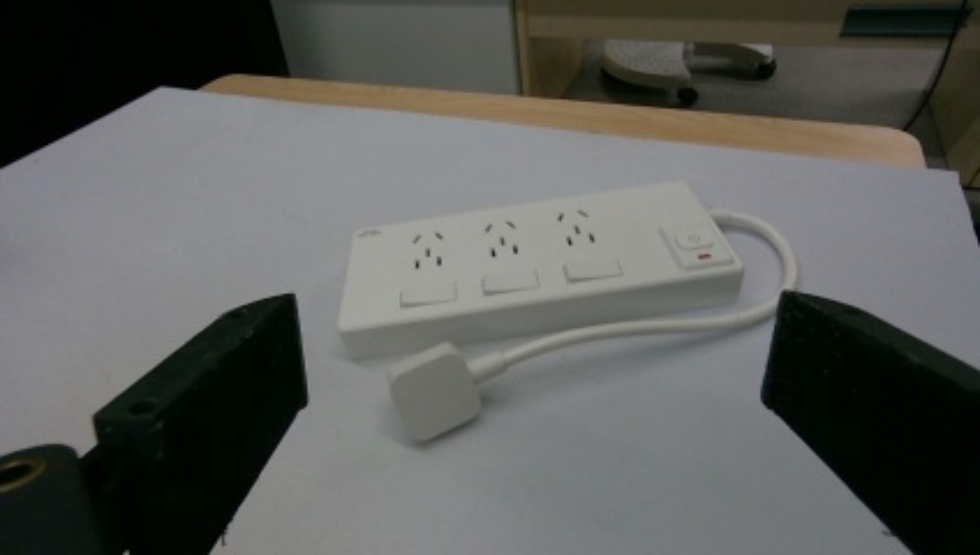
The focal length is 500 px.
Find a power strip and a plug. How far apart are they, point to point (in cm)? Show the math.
Power strip: at (620, 255), depth ≈ 27.2 cm
Plug: at (433, 380), depth ≈ 22.0 cm
Gap across the image ≈ 11.1 cm
Depth gap = 27.2 - 22.0 = 5.2 cm
Distance = √(gap across the image² + depth gap²) = √(11.1² + 5.2²) = 12.3 cm
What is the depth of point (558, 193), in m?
0.362
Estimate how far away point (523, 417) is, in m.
0.235
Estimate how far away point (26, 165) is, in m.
0.513
